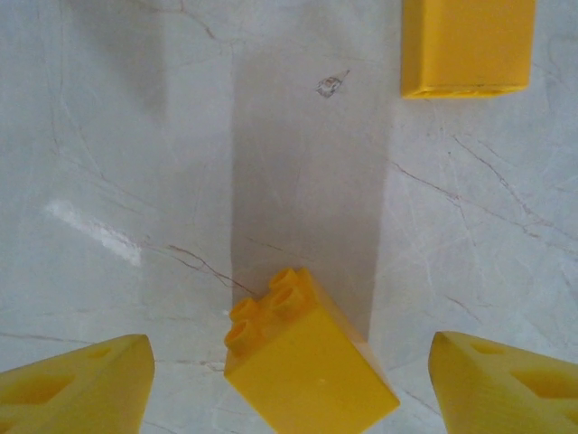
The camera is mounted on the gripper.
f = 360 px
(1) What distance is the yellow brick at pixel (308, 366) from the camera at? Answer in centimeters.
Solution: 9.3
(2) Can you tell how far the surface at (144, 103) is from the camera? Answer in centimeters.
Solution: 10.6
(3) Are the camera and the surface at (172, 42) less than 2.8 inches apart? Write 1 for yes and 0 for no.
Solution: 0
